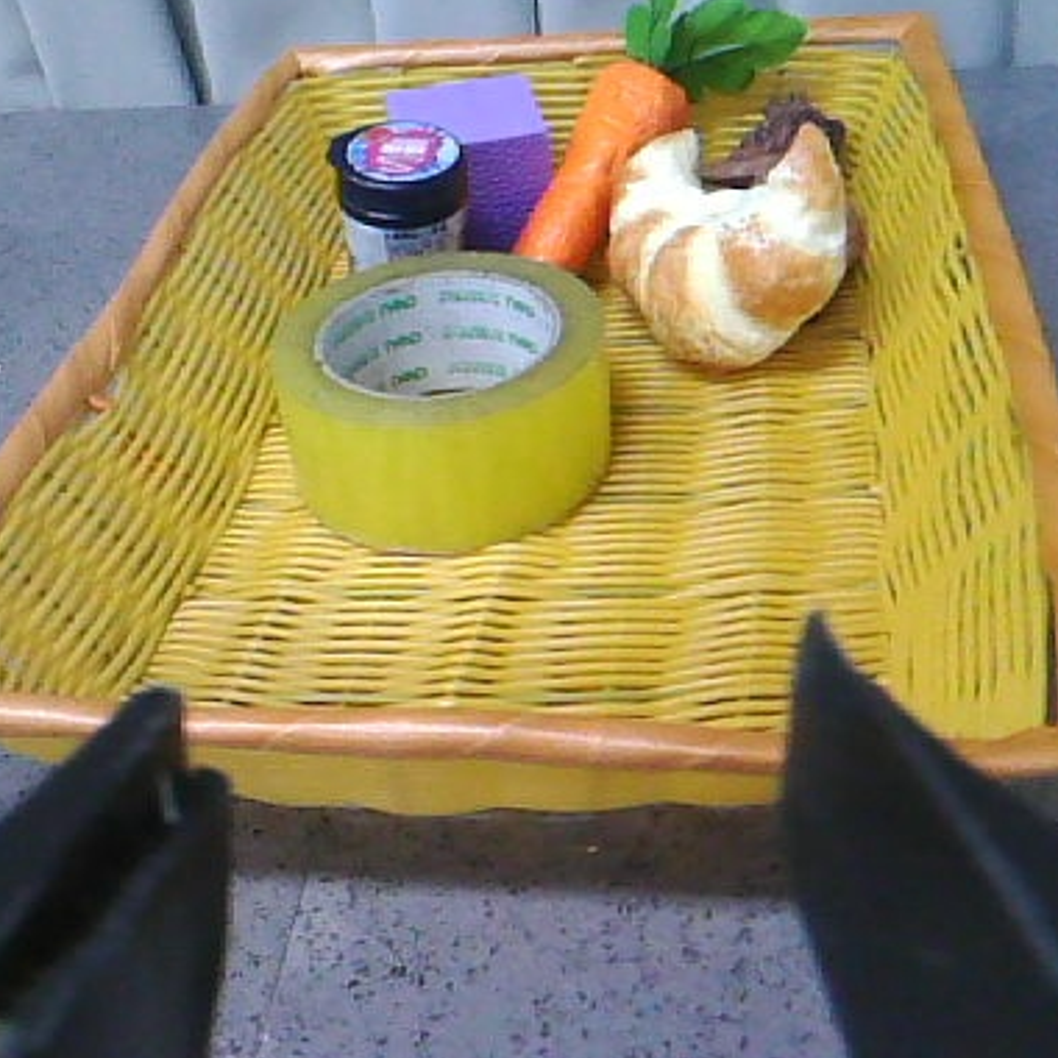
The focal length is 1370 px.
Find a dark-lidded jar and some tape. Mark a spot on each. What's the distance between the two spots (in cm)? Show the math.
Dark-lidded jar: at (405, 171), depth: about 48.6 cm
Tape: at (505, 413), depth: about 40.8 cm
Offset across the image: about 9.2 cm
Depth offset = 48.6 - 40.8 = 7.8 cm
Straight-line distance = sqrt(offset across the image^2 + depth offset^2) = sqrt(9.2^2 + 7.8^2) = 12.1 cm
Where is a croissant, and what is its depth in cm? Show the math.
Pixel: (728, 268)
Opposite edges: (608, 253), (850, 242)
Size in the image = sqrt((850 - 608)^2 + (253 - 242)^2) = 242 px
Actual size: about 8.9 cm
Depth = focal length * actual size / size in the image = 1370 * 8.9 / 242 = 50.4 cm
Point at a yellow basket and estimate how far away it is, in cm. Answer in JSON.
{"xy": [881, 477], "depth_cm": 44.7}
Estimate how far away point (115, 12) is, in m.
0.754
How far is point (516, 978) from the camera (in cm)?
32.5
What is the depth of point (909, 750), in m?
0.094
